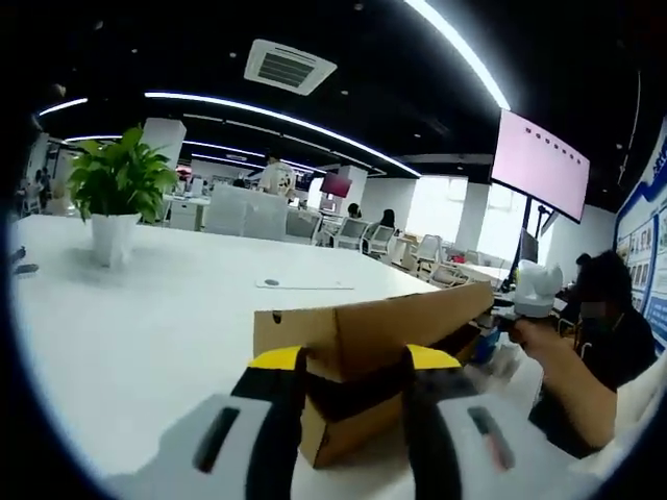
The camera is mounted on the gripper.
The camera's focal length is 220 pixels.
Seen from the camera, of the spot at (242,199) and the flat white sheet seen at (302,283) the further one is the spot at (242,199).
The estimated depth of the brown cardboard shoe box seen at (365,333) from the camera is 107 millimetres.
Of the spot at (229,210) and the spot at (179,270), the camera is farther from the spot at (229,210).
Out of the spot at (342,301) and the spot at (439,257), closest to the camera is the spot at (342,301).
